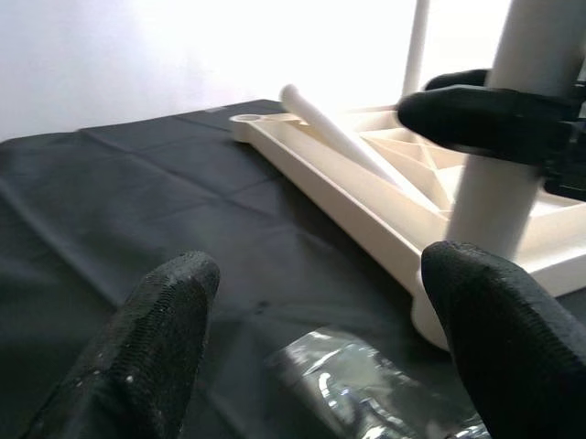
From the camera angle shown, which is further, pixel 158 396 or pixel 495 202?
pixel 495 202

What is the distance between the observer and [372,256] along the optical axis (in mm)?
296

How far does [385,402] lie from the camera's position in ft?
0.611

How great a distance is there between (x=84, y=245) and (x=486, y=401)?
32.2cm

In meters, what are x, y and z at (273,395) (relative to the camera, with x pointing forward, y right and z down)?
(0.189, -0.012, 0.088)

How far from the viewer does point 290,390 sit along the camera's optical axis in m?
0.191

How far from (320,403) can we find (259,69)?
0.859m

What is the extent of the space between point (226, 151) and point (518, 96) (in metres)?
0.455

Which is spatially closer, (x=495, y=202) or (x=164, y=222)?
(x=495, y=202)

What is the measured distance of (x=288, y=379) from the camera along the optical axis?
0.198m

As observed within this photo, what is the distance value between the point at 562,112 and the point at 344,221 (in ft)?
0.654

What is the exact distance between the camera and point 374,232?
0.938 feet

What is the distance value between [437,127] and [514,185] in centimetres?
4.1

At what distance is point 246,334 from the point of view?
22.7cm

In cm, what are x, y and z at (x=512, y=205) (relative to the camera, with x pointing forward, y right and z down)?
(16.4, 9.4, -0.7)

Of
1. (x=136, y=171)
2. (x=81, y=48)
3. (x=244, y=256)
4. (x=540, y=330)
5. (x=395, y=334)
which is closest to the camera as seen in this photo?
(x=540, y=330)

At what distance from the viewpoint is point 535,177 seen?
6.32 inches

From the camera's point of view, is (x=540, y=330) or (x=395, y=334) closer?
(x=540, y=330)

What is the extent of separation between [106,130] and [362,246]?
1.905 ft

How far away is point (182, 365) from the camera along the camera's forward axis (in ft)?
0.243

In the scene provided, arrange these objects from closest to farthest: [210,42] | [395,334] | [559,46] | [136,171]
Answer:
[559,46] → [395,334] → [136,171] → [210,42]

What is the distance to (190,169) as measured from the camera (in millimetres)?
485

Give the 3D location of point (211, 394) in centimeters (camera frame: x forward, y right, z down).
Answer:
(19.0, -4.3, 8.8)
